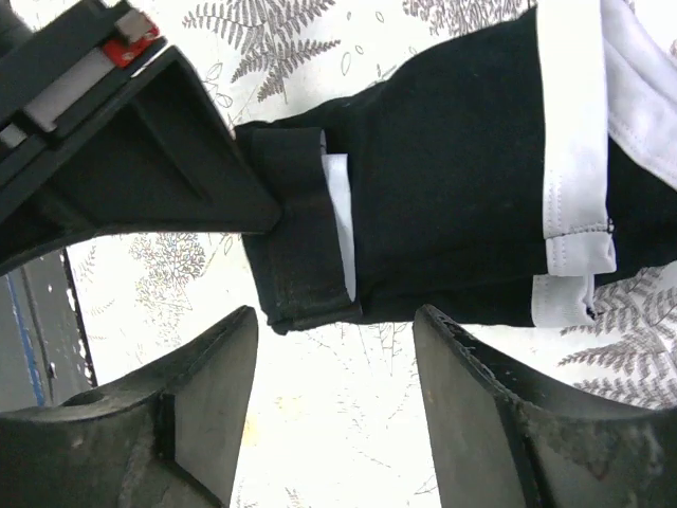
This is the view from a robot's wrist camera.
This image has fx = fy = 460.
Work out which of the surface at [339, 328] and the surface at [567, 146] is closer to the camera.
the surface at [567, 146]
How much farther away does the surface at [380, 283] sit than the surface at [128, 404]?
11.5 cm
Is the surface at [458, 38] or is the surface at [405, 399] the farther one from the camera?
the surface at [405, 399]
What's the camera depth reading for the surface at [454, 248]?
17.1 cm
